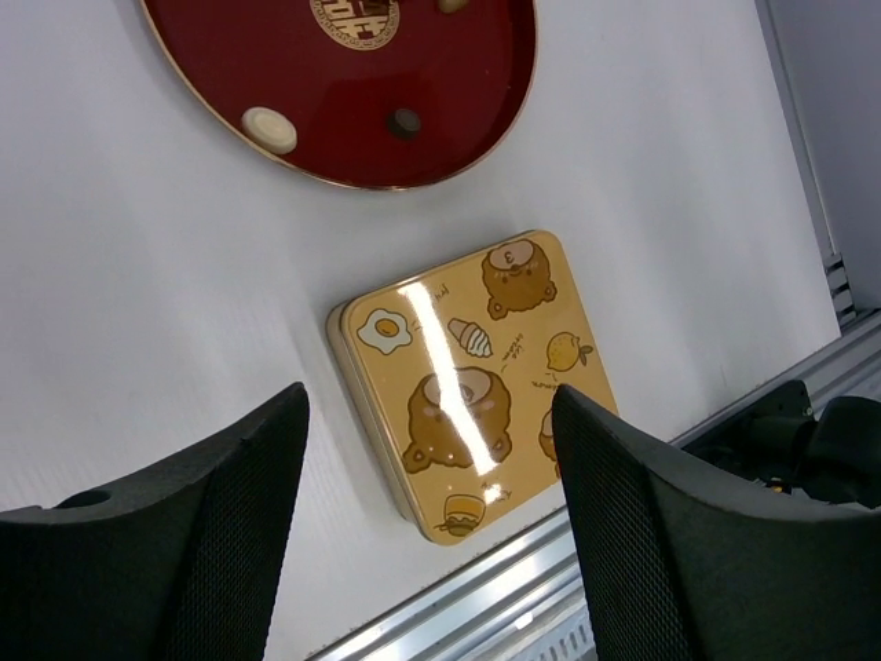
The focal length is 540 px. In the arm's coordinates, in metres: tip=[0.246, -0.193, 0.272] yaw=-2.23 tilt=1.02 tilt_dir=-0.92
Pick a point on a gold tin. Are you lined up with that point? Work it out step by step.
Gold tin: pixel (457, 354)
Spot straight below the gripper: (290, 388)
Offset right in the image ~ 0.103 m
Offset up in the image ~ 0.024 m
Image right, in the arm's axes = (cos(yaw), sin(yaw)) = (cos(-2.23), sin(-2.23)) = (-0.612, -0.790)
Image up, in the arm's axes = (-sin(yaw), cos(yaw)) = (0.790, -0.612)
Move = offset right * image right + offset up * image up = 0.103 * (-0.612, -0.790) + 0.024 * (0.790, -0.612) = (-0.044, -0.096) m
Goal = tip + move = (0.246, -0.193) + (-0.044, -0.096) = (0.202, -0.289) m
Distance to move = sqrt((-0.044)**2 + (-0.096)**2) = 0.106 m
Lined up (within 0.02 m)? 0.106 >= 0.02, so no
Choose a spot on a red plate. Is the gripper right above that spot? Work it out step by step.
Red plate: pixel (335, 65)
Spot straight below the gripper: (290, 388)
Offset right in the image ~ 0.024 m
Offset up in the image ~ 0.242 m
Image right, in the arm's axes = (cos(yaw), sin(yaw)) = (cos(-2.23), sin(-2.23)) = (-0.612, -0.790)
Image up, in the arm's axes = (-sin(yaw), cos(yaw)) = (0.790, -0.612)
Move = offset right * image right + offset up * image up = 0.024 * (-0.612, -0.790) + 0.242 * (0.790, -0.612) = (0.176, -0.167) m
Goal = tip + move = (0.246, -0.193) + (0.176, -0.167) = (0.422, -0.360) m
Distance to move = sqrt(0.176**2 + (-0.167)**2) = 0.243 m
Lined up (within 0.02 m)? 0.243 >= 0.02, so no
